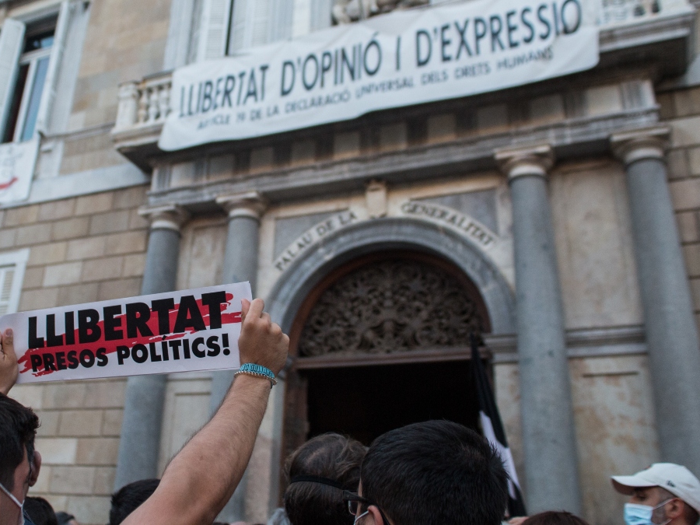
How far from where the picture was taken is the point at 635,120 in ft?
23.8

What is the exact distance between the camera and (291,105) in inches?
330

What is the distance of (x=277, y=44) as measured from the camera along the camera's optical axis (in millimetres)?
8710

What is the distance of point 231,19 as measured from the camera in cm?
1045

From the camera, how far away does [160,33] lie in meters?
10.8

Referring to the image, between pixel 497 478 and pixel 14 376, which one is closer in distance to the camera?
pixel 497 478

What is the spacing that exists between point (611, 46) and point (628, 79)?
1.45 ft

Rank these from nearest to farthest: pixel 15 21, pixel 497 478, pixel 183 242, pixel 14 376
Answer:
1. pixel 497 478
2. pixel 14 376
3. pixel 183 242
4. pixel 15 21

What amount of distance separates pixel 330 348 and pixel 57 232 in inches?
189

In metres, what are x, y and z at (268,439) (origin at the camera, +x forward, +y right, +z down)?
(7.83, -0.94, 2.05)

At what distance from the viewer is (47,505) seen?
3.26m

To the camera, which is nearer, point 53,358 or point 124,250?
point 53,358

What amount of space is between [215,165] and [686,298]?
587cm

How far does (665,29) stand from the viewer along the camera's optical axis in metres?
7.11

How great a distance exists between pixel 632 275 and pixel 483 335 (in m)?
1.63

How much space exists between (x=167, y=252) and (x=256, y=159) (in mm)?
1730

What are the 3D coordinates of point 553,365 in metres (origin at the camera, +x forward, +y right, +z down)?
(6.69, 1.97, 1.00)

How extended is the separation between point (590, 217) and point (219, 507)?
6.72 meters

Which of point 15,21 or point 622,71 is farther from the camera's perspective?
point 15,21

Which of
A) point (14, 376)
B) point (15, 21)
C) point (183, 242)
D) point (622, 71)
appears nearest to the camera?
point (14, 376)

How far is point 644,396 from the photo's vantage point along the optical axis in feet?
21.9

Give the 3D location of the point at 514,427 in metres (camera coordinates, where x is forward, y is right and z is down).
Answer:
(6.94, 1.66, 1.67)

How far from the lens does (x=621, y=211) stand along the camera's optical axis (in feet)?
24.3
